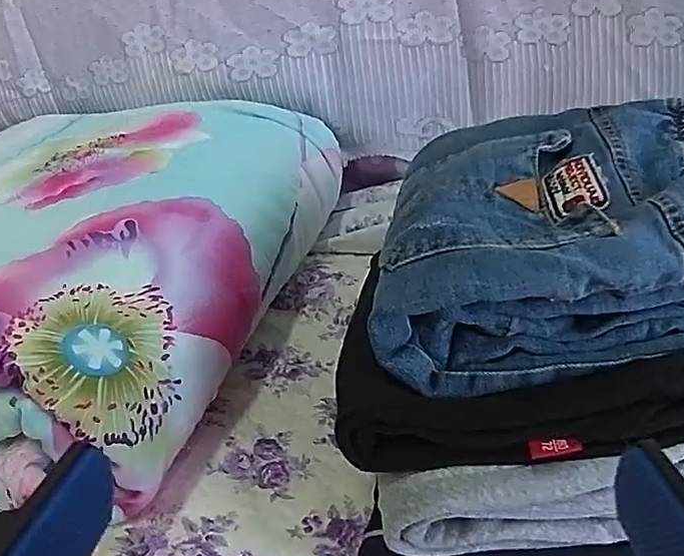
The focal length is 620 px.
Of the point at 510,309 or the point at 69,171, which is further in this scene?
the point at 69,171

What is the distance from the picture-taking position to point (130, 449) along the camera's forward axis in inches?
11.18

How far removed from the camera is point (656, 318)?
0.254 m

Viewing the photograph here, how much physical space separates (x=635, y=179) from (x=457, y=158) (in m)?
0.094

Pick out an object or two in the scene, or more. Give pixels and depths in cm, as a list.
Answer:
- folded floral quilt [52, 281]: 33.4 cm

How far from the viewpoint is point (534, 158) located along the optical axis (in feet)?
1.001

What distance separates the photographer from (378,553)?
0.284m

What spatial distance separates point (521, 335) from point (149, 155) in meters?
0.344

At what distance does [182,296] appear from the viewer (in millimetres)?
352

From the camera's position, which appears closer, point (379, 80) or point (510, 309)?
point (510, 309)

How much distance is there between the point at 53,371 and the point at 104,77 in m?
0.447

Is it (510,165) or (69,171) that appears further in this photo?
(69,171)

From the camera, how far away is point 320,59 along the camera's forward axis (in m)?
0.574

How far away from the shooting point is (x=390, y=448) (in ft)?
0.840

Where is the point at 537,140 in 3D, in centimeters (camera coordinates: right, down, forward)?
(10.4, -7.3, 31.3)

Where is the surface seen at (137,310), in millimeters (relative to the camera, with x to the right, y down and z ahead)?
(-112, 17, 328)

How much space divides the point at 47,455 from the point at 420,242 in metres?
0.220

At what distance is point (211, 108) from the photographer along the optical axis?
0.566 metres
